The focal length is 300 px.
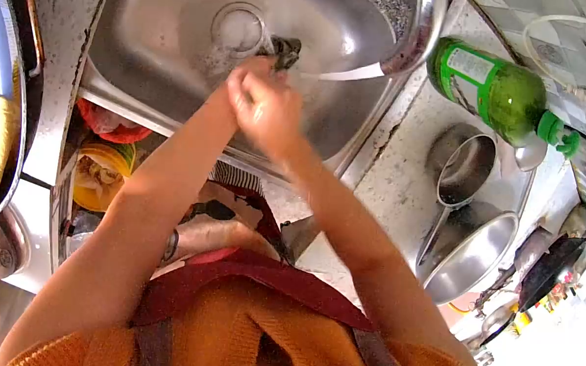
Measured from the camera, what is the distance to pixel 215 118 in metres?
0.407

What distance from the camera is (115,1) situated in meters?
0.388

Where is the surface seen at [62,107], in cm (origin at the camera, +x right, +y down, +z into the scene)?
(-32.5, -10.3, 32.8)

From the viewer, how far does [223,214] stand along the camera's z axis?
551 millimetres

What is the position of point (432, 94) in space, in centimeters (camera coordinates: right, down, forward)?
(24.2, -13.8, 45.7)

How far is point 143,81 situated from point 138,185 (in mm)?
305

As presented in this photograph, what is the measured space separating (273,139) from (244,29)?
0.246 meters

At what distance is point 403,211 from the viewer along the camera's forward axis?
0.599 metres

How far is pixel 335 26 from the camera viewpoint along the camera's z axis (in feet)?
1.732

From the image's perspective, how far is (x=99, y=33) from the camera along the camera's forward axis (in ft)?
1.367

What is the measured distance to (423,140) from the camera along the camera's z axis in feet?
1.651

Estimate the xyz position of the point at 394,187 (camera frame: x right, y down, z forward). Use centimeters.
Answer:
(19.3, 1.1, 54.9)

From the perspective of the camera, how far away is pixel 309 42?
0.533m

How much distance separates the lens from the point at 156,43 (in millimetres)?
470
